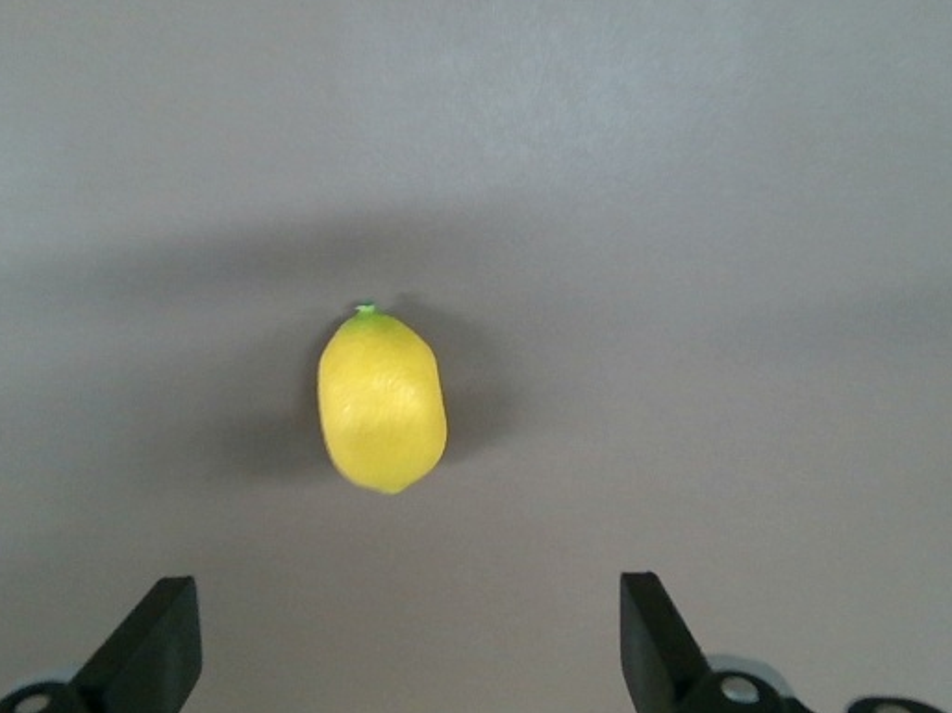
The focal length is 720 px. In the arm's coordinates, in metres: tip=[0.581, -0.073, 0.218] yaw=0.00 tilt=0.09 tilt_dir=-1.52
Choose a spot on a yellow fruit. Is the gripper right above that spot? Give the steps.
Yellow fruit: at (382, 408)
Spot straight below the gripper: (429, 372)
Error right in the image: about -0.021 m
Error up in the image: about -0.013 m
Image right, in the arm's axes = (cos(yaw), sin(yaw)) = (cos(0.00), sin(0.00)) = (1.000, 0.000)
Image up, in the arm's axes = (-sin(yaw), cos(yaw)) = (0.000, 1.000)
Move = error right * image right + error up * image up = -0.021 * (1.000, 0.000) + (-0.013) * (0.000, 1.000) = (-0.021, -0.013) m
Target = tip + move = (0.581, -0.073) + (-0.021, -0.013) = (0.560, -0.086) m
Length of the move = sqrt((-0.021)^2 + (-0.013)^2) = 0.025 m
Lined up (within 0.02 m)? 0.025 >= 0.02, so no
